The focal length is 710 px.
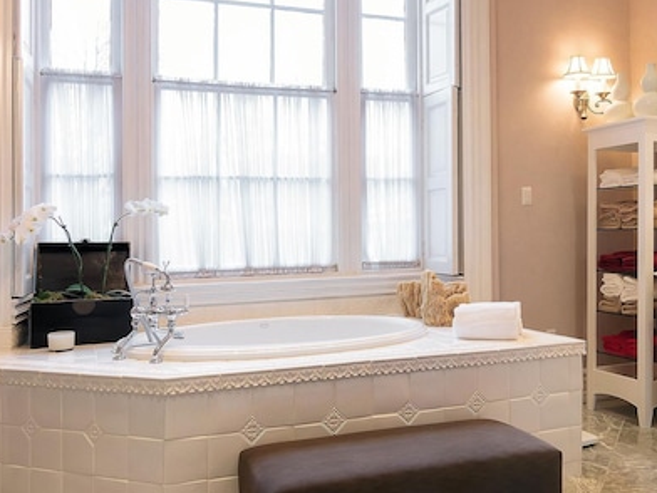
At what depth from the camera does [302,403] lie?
2.51 metres

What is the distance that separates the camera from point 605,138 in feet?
12.6

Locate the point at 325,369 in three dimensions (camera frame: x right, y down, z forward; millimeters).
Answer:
(-5, 438, 2534)

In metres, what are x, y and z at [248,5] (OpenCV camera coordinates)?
(-0.43, -1.31, 3.88)

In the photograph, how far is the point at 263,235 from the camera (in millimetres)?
3857

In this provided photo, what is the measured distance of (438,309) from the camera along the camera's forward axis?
3.41m

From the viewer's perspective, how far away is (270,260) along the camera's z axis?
3.87 meters

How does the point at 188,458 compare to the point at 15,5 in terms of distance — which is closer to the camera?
the point at 188,458

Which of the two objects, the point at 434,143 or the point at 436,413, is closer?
the point at 436,413

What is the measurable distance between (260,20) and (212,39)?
29 centimetres

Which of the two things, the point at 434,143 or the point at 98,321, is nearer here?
the point at 98,321

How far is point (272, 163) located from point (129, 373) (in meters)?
1.69

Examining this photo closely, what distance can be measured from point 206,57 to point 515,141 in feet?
5.81

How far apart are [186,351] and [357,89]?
198 cm

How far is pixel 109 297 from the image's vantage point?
3.27m

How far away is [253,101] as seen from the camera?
3.84 metres

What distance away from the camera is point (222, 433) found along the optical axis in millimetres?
2414

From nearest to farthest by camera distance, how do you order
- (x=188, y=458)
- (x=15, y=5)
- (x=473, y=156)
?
1. (x=188, y=458)
2. (x=15, y=5)
3. (x=473, y=156)

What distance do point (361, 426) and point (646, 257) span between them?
1923mm

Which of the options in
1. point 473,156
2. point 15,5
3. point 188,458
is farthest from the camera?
point 473,156

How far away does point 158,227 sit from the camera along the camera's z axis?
371 centimetres

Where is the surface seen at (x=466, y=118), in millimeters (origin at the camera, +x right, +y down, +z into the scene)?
(766, -711, 3839)

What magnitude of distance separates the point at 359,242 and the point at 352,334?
0.62m
